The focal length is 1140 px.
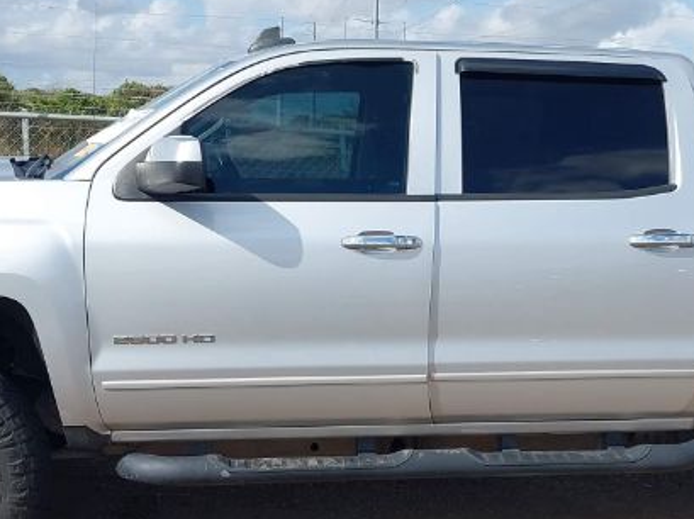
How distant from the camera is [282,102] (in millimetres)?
4231

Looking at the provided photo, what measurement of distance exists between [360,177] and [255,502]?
1762mm

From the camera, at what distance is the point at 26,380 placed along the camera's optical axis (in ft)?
14.6

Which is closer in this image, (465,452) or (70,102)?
(465,452)

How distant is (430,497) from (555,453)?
1.09 metres

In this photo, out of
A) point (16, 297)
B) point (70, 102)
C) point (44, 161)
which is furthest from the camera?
point (70, 102)

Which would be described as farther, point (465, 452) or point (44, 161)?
point (44, 161)

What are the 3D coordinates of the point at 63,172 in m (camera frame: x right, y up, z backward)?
(-1.02, 0.31, -4.24)

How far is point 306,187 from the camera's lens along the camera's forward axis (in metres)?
4.14

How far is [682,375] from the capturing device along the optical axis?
4211 mm

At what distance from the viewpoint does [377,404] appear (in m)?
4.18

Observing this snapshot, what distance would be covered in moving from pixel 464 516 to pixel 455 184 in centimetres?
163

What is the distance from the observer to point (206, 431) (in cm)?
422

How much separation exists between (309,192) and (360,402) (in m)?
0.79

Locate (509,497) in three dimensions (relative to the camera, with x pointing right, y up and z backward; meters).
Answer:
(0.76, -1.11, -5.23)

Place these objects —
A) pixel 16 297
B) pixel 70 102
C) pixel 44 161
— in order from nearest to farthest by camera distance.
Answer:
1. pixel 16 297
2. pixel 44 161
3. pixel 70 102

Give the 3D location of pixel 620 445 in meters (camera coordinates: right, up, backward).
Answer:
(1.08, -0.73, -4.41)

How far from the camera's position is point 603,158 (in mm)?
4298

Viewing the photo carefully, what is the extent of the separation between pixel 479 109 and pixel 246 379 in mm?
1319

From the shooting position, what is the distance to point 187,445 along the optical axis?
4.28m

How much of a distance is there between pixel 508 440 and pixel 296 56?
166 centimetres

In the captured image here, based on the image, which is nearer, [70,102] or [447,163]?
[447,163]

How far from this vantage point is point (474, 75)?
430 cm
